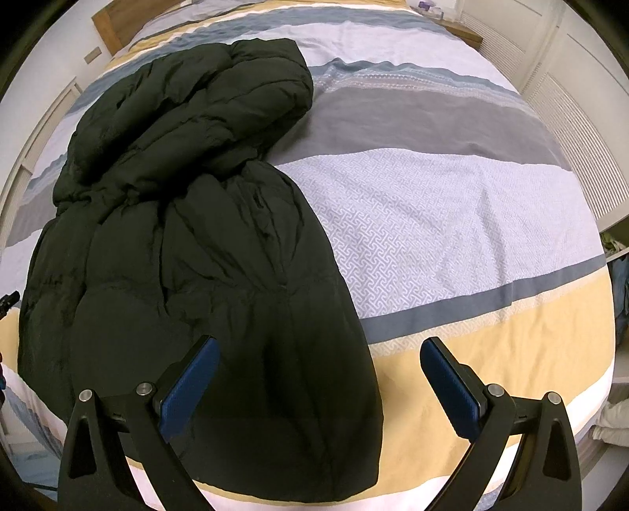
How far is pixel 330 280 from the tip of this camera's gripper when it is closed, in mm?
42

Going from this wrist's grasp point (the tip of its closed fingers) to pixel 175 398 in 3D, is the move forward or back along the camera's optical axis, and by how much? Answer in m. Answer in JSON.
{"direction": "back", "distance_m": 0.066}

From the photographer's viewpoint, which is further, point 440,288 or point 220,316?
point 440,288

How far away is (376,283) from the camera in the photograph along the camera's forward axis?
0.196 metres

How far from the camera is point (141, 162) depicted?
169 millimetres

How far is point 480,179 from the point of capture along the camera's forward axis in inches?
8.81

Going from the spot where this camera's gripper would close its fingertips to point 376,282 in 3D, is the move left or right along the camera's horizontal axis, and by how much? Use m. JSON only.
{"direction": "right", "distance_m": 0.046}

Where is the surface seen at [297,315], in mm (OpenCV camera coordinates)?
(-14, 32, 162)

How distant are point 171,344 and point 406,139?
0.312m

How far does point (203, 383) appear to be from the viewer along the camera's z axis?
85 millimetres

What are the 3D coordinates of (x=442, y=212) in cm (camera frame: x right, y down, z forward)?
(12.2, -5.5, 21.3)

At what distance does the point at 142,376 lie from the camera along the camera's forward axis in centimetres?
13.0

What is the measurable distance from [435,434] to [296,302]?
0.560ft

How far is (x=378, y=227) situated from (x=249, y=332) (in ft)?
0.453

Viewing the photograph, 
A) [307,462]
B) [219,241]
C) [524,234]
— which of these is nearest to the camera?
[307,462]

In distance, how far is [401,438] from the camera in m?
0.159

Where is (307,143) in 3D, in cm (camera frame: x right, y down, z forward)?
(-1.4, -14.5, 25.5)

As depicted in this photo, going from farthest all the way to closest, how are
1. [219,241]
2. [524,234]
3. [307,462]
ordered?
[524,234] > [219,241] > [307,462]

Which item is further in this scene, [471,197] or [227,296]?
[471,197]

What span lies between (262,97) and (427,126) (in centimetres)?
21.2

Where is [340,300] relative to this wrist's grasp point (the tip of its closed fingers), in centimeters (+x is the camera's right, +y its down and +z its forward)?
(1.2, -1.6, 2.5)

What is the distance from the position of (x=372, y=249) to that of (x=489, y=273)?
0.406 ft

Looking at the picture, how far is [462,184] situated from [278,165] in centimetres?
20.7

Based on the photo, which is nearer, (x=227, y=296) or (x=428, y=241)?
(x=227, y=296)

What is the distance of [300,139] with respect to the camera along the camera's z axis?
0.259m

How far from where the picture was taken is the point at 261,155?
0.796 feet

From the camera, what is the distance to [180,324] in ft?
0.497
